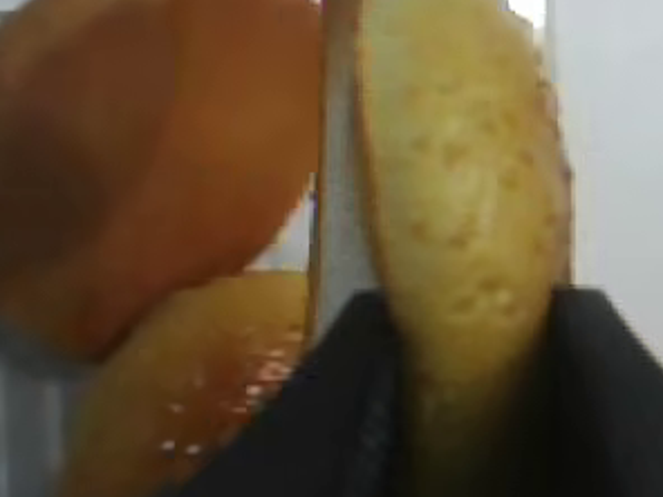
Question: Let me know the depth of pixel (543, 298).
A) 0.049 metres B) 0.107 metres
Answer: B

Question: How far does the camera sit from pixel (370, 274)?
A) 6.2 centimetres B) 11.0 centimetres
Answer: B

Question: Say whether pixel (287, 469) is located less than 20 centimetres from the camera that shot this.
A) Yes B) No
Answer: A

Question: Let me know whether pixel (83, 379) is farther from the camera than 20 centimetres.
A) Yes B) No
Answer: A

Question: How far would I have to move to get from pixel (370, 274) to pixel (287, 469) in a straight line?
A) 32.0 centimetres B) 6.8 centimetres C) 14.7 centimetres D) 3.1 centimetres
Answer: D

